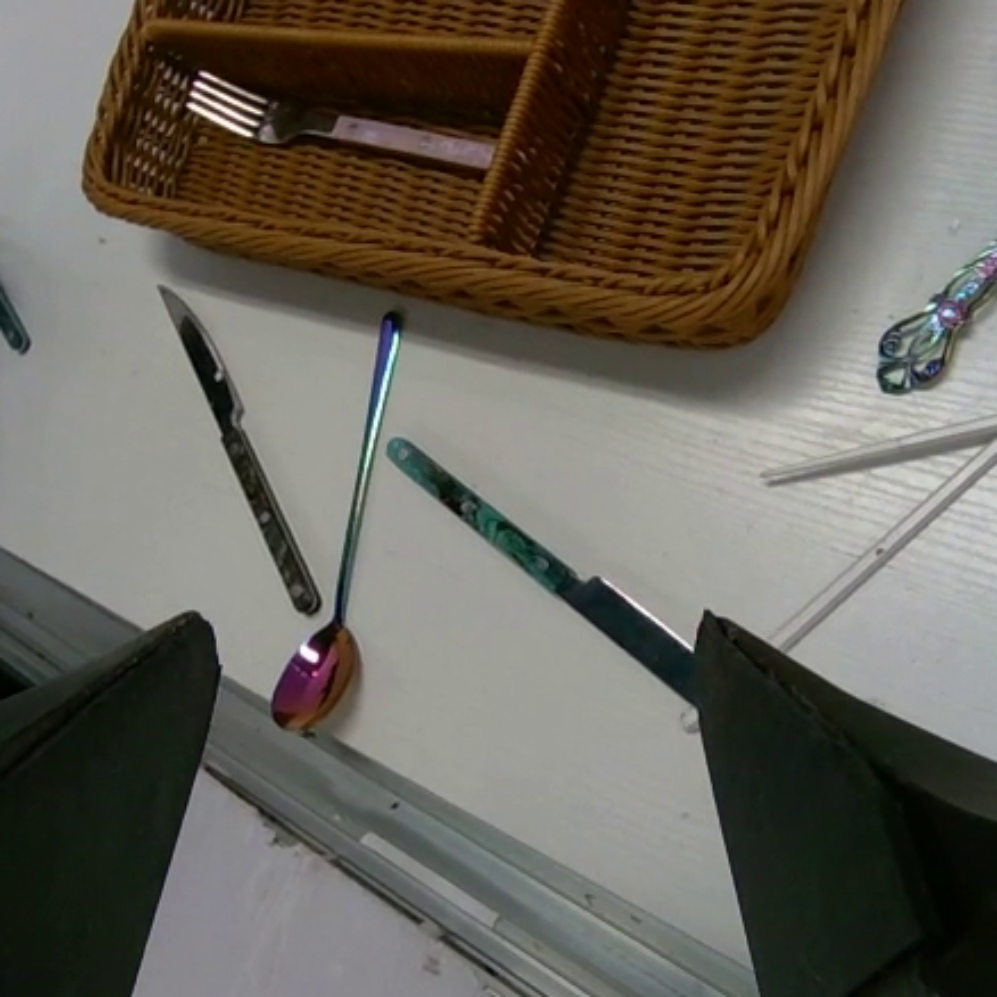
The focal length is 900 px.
> To center the gripper on the red-purple spoon seen at <317, 679>, go left or right?
left
> To center the gripper on the tray seen at <670, 133>, go left or right?
right
> To center the gripper on the knife seen at <226, 406>, go left or right?
left
> What's the approach-axis offset to the tray seen at <670, 133> from the fingertips? I need it in inches. Roughly is fine. Number only.
12
> What's the along-axis gap between the gripper tips and the knife seen at <226, 406>? I need it in inches. Roughly is fine. Number only.
11
